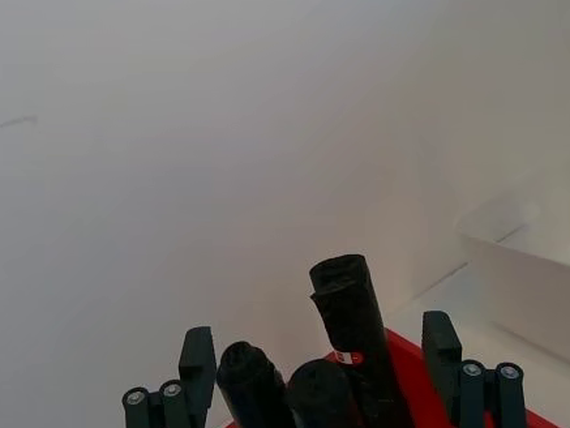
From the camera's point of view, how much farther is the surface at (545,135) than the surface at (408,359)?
241 mm

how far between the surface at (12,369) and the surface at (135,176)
189 mm

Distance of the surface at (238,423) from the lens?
351 mm

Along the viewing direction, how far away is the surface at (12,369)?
444 mm

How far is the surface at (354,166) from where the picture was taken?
562 mm

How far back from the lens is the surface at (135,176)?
467 mm

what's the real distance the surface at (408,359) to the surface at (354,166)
215 mm

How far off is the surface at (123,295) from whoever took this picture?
476 mm

